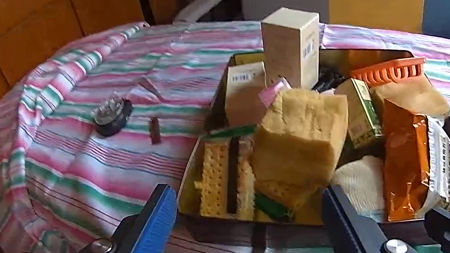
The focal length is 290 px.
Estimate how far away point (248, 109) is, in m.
0.318
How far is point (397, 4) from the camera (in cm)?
90.8
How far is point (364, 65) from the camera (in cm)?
39.3
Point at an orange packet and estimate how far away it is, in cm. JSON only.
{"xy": [406, 130], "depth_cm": 21.8}
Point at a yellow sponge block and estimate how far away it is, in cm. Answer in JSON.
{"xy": [299, 139], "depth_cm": 22.2}
